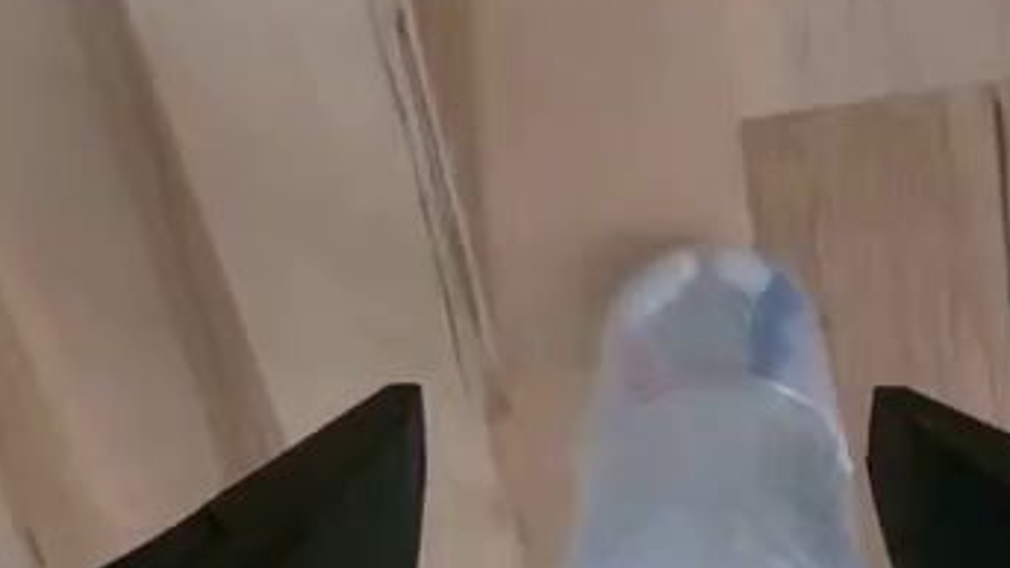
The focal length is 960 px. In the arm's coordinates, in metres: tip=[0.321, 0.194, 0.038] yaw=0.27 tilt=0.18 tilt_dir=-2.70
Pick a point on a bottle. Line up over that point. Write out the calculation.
Bottle: pixel (714, 554)
Spot straight below the gripper: (659, 421)
Error right in the picture ≈ 0.007 m
Error up in the picture ≈ -0.005 m
Picture right, in the arm's axes = (cos(yaw), sin(yaw)) = (cos(0.27), sin(0.27)) = (0.964, 0.267)
Picture up, in the arm's axes = (-sin(yaw), cos(yaw)) = (-0.267, 0.964)
Move = error right × picture right + error up × picture up = 0.007 × (0.964, 0.267) + (-0.005) × (-0.267, 0.964) = (0.008, -0.003) m
New position = tip + move = (0.321, 0.194) + (0.008, -0.003) = (0.329, 0.191) m
Distance to move = √(0.008² + (-0.003)²) = 0.009 m
Already lined up (within 0.02 m)? 0.009 < 0.02, so yes
